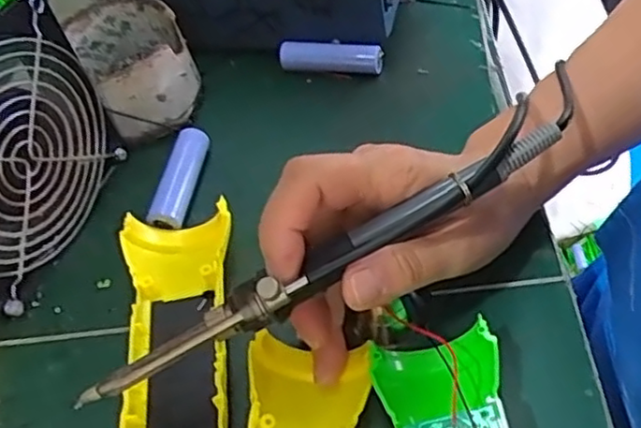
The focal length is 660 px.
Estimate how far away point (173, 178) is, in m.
0.362
